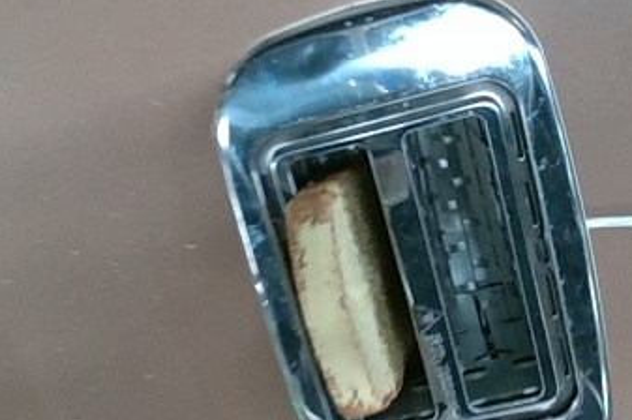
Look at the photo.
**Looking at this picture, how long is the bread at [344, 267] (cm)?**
Roughly 10.2 cm.

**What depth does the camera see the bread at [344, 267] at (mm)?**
Roughly 306 mm from the viewpoint.

